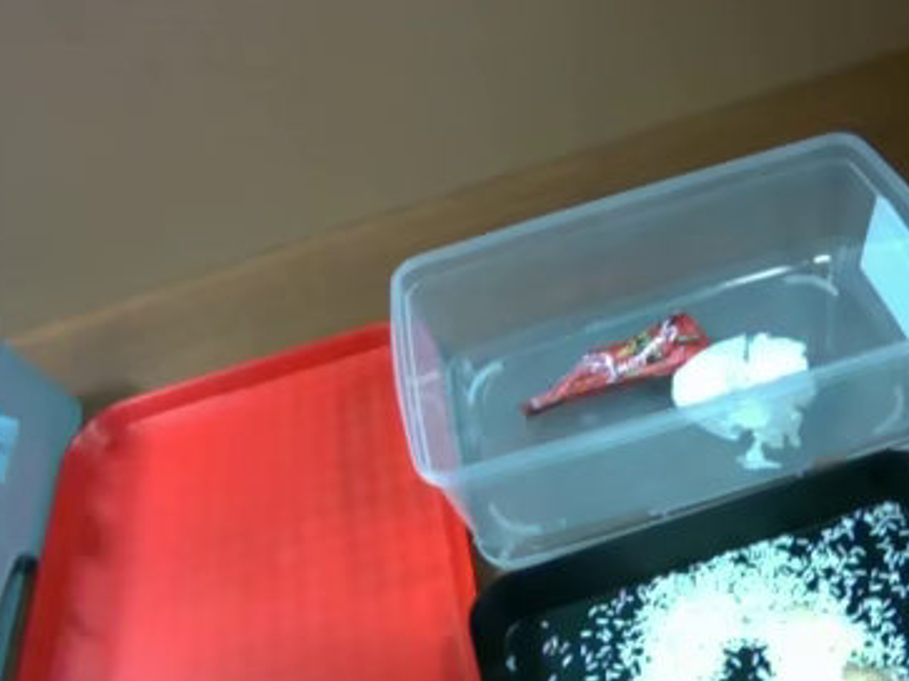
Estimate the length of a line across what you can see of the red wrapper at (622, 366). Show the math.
True span ≈ 13.2 cm
Edge pixels: (522, 410), (701, 332)
Apparent span = √((701 − 522)² + (410 − 332)²) = 195 px
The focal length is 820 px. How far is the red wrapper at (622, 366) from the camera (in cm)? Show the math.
Distance from the camera = focal length × true span / apparent span = 820 × 13.2 / 195 = 55.5 cm
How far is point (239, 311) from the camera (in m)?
0.695
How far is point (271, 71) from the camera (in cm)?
61.8
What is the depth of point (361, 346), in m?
0.630
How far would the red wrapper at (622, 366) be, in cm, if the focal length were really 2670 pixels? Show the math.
Distance from the camera = focal length × true span / apparent span = 2670 × 13.2 / 195 = 180.7 cm
